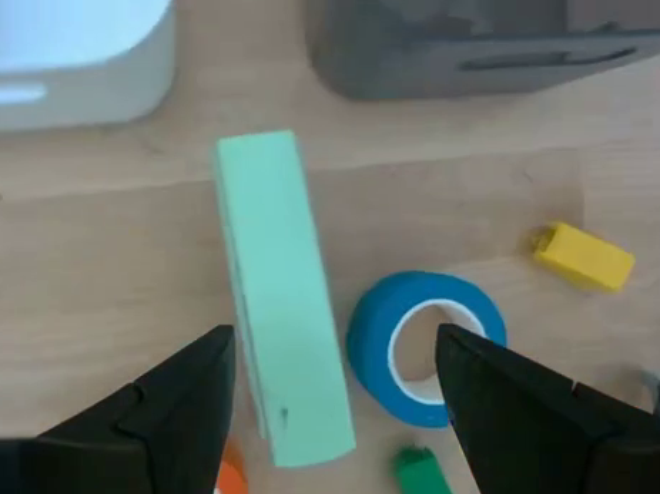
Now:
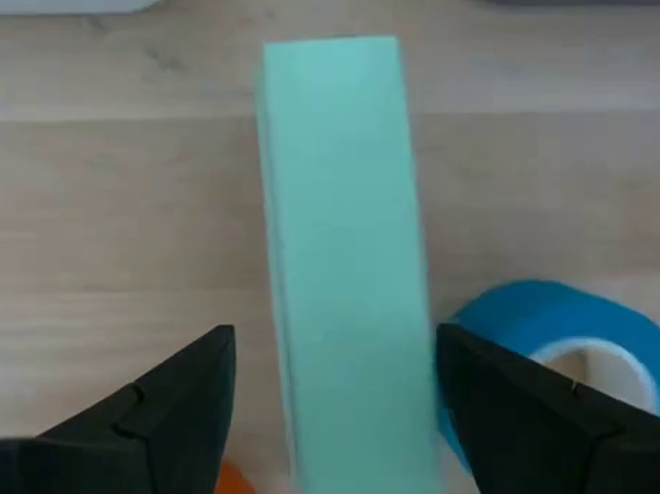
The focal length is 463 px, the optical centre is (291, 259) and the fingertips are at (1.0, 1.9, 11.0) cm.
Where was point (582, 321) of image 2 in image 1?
[434, 289]
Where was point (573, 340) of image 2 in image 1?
[429, 301]
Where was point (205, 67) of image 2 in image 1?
[178, 151]
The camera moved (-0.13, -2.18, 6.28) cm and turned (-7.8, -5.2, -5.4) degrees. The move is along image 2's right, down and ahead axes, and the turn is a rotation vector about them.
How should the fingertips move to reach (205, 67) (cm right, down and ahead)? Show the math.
In image 1: (178, 151)
Lens distortion: small
Without the rotation = (178, 151) rotated by (7.8, 5.2, 5.4) degrees = (232, 76)
Parallax in x = 232 - 205 = 27 px
Pixels from centre = 232 - 291 = -59 px
Depth = (focal length * move right - pixels from centre * move ahead) / parallax = (463 * (-0.13) - (-59) * 6.28) / 27 = (-60.19 - (-370.52)) / 27 = 310.33 / 27 = 11.5 cm
Right of the camera = (x - centre x) * depth / focal length = (205 - 291) * 11.5 / 463 = -2.1 cm
Down from the camera = (y - centre y) * depth / focal length = (67 - 259) * 11.5 / 463 = -4.8 cm
Offset = (right, down, depth) - fingertips = (-2.1, -4.8, 11.5) - (1.0, 1.9, 11.0) = (-3.1, -6.7, 0.5) cm
Between the fingers? no
